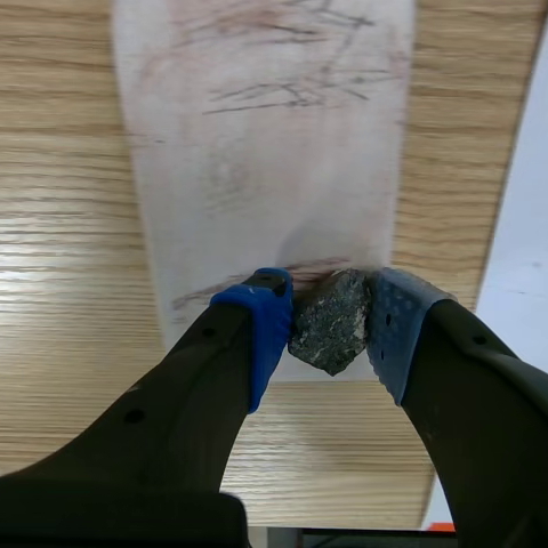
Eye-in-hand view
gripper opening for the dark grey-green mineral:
2.0 centimetres
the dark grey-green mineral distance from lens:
12.9 centimetres
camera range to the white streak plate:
10.1 centimetres
